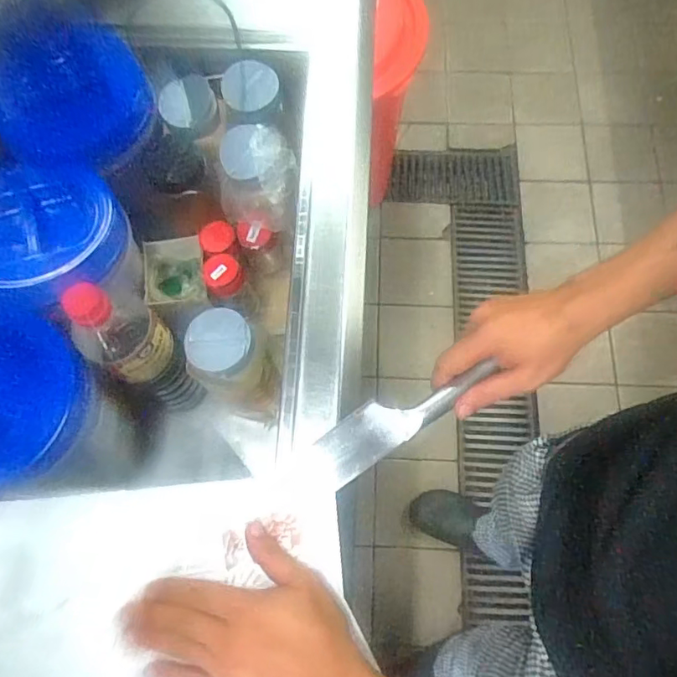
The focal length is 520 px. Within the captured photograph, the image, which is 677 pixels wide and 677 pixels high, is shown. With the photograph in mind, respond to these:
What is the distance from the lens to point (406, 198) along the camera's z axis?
169.6 cm

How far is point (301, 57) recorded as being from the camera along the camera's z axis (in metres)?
0.621

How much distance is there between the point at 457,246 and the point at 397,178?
308mm

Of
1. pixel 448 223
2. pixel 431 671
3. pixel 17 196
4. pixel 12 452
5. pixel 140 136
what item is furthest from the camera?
pixel 448 223

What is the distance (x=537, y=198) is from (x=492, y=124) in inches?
12.60

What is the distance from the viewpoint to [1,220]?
523 mm

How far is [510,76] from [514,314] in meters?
1.677

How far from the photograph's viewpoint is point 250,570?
1.350 feet

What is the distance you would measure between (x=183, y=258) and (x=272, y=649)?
0.444m

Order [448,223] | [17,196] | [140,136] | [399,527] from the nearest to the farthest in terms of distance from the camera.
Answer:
1. [17,196]
2. [140,136]
3. [399,527]
4. [448,223]

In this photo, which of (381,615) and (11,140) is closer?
(11,140)

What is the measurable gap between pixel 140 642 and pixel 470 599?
1.019 m

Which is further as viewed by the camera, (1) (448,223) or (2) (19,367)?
(1) (448,223)

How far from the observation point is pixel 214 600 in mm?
385

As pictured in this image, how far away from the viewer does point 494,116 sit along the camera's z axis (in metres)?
1.715

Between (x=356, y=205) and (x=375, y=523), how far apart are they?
0.777 m

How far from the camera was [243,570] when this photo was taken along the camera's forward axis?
0.412m

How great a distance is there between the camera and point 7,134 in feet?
1.822

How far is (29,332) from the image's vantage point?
0.506m

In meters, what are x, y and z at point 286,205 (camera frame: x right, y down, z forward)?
(-0.056, -0.142, 0.557)

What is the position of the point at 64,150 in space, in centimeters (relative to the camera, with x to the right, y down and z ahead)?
(-29.9, -20.5, 56.8)

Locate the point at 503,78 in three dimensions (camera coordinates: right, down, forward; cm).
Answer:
(56.7, -89.1, 178.5)

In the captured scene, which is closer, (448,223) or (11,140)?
(11,140)
